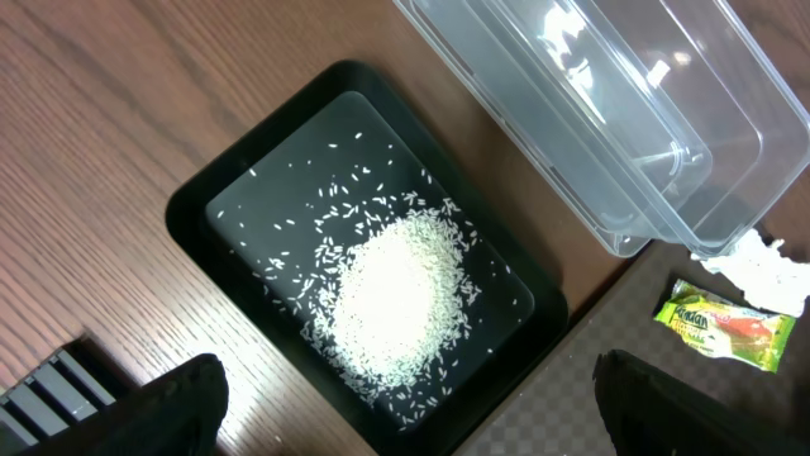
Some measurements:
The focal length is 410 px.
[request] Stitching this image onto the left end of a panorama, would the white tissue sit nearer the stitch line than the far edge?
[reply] yes
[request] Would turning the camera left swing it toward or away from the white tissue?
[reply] away from
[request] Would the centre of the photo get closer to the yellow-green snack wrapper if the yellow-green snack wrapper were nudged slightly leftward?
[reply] yes
